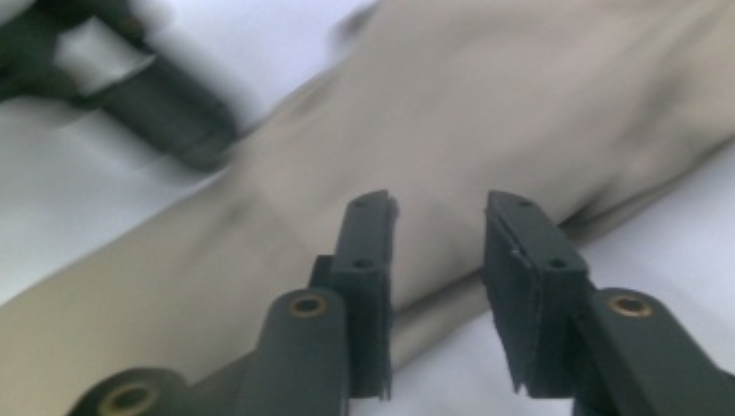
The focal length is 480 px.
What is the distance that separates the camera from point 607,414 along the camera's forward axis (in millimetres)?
62

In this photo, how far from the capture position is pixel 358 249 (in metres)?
0.084

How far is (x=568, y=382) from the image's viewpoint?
0.076 meters

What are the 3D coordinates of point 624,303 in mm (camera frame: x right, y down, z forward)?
(39, 14, 69)

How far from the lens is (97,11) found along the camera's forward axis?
0.185 meters

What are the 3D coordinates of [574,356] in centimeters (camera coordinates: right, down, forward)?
(3.3, 2.3, 7.3)

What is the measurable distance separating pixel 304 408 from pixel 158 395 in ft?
0.068

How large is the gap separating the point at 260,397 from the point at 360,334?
0.024m

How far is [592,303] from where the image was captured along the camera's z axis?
6.9 centimetres

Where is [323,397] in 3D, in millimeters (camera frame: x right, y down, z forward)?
(-5, 21, 54)

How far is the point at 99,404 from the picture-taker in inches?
2.35

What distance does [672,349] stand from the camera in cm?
5.8

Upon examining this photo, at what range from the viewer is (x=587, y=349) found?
6.8 centimetres

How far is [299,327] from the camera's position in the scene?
6.6 centimetres
